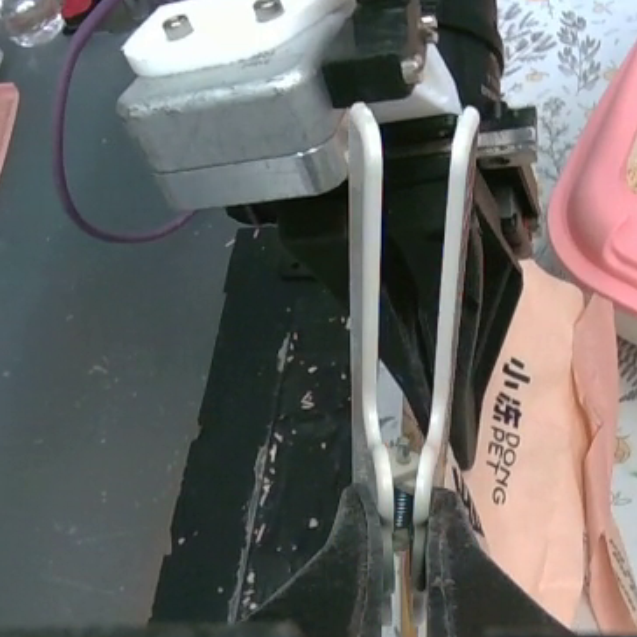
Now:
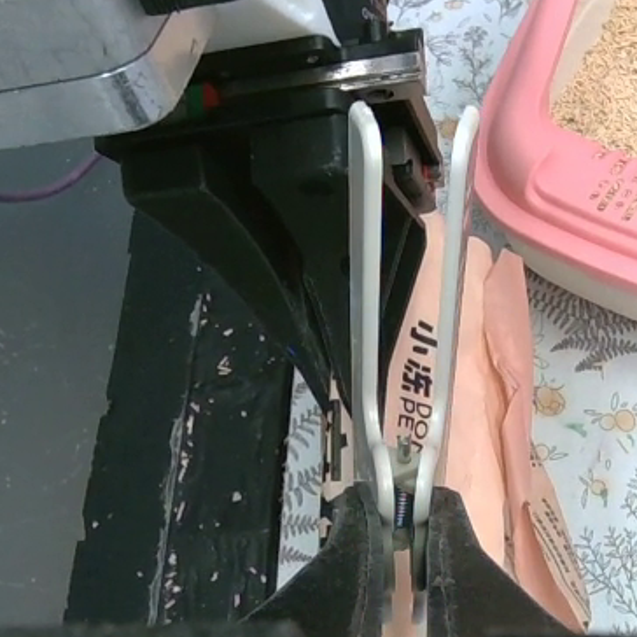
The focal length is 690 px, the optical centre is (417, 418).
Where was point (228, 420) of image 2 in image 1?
[308, 451]
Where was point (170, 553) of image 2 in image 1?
[249, 572]
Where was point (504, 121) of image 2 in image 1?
[585, 186]
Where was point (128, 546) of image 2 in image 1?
[211, 563]
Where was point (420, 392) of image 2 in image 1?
[510, 423]
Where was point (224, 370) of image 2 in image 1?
[307, 404]
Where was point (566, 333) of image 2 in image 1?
[633, 385]
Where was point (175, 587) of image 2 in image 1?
[252, 604]
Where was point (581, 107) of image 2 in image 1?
out of view
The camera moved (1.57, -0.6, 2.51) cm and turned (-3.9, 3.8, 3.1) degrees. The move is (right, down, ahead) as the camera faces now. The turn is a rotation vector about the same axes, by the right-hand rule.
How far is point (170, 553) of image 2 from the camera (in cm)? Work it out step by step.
Match in image 1: (249, 572)
Lens distortion: small
Without the rotation = (249, 572) rotated by (3.9, -3.8, -3.1) degrees = (210, 536)
Shift in x = 210 - 170 = 40 px
Pixels from centre = 210 - 417 = -207 px
Depth = (focal length * move right - pixels from centre * move ahead) / shift = (690 * 1.57 - (-207) * 2.51) / 40 = (1083.3 - (-519.57)) / 40 = 1602.87 / 40 = 40.1 cm
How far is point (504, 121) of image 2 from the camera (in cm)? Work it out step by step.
Match in image 1: (585, 186)
Lens distortion: small
Without the rotation = (585, 186) rotated by (3.9, -3.8, -3.1) degrees = (527, 128)
Shift in x = 527 - 504 = 23 px
Pixels from centre = 527 - 417 = 110 px
Depth = (focal length * move right - pixels from centre * move ahead) / shift = (690 * 1.57 - 110 * 2.51) / 23 = (1083.3 - 276.1) / 23 = 807.2 / 23 = 35.1 cm
